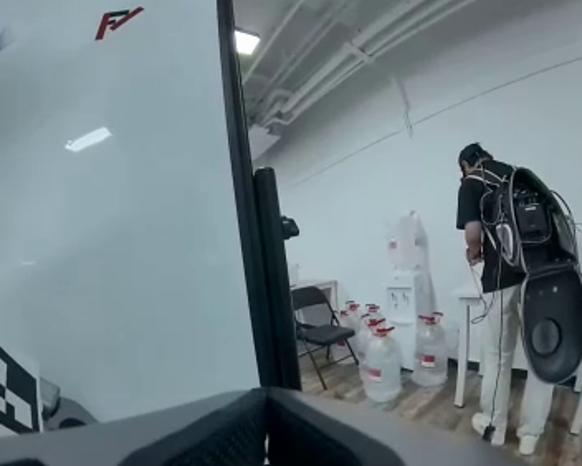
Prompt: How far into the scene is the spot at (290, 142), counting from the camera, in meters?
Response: 3.78 m

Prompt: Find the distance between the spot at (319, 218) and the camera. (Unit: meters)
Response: 3.28 m

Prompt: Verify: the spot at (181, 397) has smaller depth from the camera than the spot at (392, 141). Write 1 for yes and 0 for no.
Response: 1

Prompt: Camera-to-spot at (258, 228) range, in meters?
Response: 0.25 m

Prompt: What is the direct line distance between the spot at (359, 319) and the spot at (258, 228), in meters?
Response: 2.29 m

